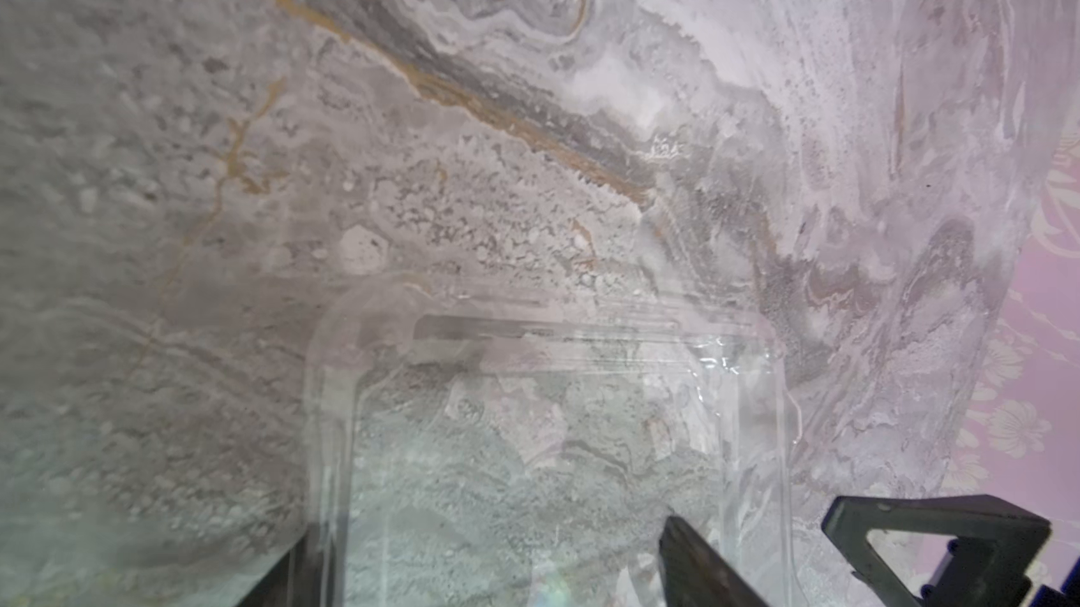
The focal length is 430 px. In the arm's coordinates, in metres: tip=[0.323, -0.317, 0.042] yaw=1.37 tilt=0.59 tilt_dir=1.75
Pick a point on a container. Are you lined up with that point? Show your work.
Container: pixel (519, 423)
Going straight down, the gripper lands at: (448, 471)
Offset right in the picture ≈ 0.023 m
Offset up in the picture ≈ 0.007 m
Picture right, in the arm's axes = (cos(yaw), sin(yaw)) = (cos(1.37), sin(1.37)) = (0.199, 0.980)
Picture up, in the arm's axes = (-sin(yaw), cos(yaw)) = (-0.980, 0.199)
Move = offset right × picture right + offset up × picture up = 0.023 × (0.199, 0.980) + 0.007 × (-0.980, 0.199) = (-0.002, 0.024) m
New position = tip + move = (0.323, -0.317) + (-0.002, 0.024) = (0.321, -0.293) m
Distance to move = √((-0.002)² + 0.024²) = 0.024 m
Lined up (within 0.02 m)? 0.024 ≥ 0.02, so no
